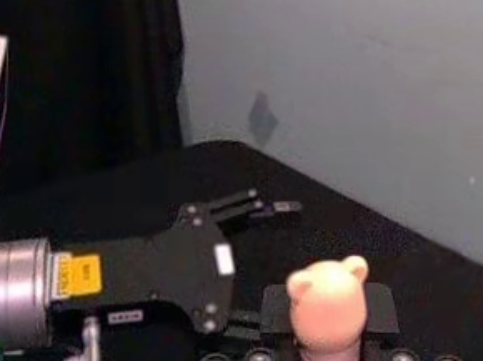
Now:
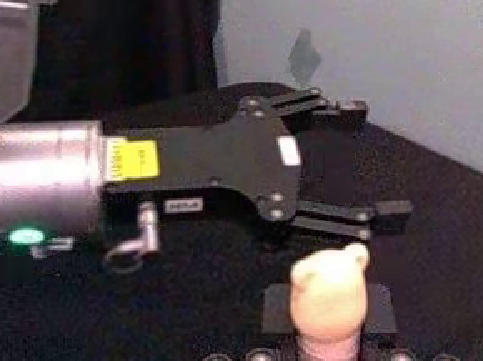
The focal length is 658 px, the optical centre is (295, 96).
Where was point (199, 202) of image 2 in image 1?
[139, 313]
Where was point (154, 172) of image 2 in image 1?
[97, 287]
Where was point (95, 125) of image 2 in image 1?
[43, 243]
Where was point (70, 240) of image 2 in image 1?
[21, 351]
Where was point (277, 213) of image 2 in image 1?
[210, 325]
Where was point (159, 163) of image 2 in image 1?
[102, 278]
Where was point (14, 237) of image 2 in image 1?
out of view
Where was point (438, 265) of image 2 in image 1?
hidden
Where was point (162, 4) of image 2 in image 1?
[125, 64]
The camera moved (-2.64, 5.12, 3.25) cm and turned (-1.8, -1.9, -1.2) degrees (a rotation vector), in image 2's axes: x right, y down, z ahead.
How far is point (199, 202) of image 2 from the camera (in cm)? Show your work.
Same point in image 1: (139, 313)
Lens distortion: small
Corrected for the turn = (139, 313) rotated by (1.8, 1.9, 1.2) degrees = (159, 286)
Parallax in y = 286 - 202 = 84 px
Pixels from centre = 286 - 96 = 190 px
Depth = (focal length * move down - pixels from centre * move ahead) / parallax = (658 * 5.12 - 190 * 3.25) / 84 = (3368.96 - 617.5) / 84 = 2751.46 / 84 = 32.8 cm
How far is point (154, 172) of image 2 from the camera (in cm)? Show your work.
Same point in image 1: (97, 287)
Lens distortion: small
Corrected for the turn = (97, 287) rotated by (1.8, 1.9, 1.2) degrees = (118, 259)
Parallax in y = 259 - 172 = 87 px
Pixels from centre = 259 - 96 = 163 px
Depth = (focal length * move down - pixels from centre * move ahead) / parallax = (658 * 5.12 - 163 * 3.25) / 87 = (3368.96 - 529.75) / 87 = 2839.21 / 87 = 32.6 cm
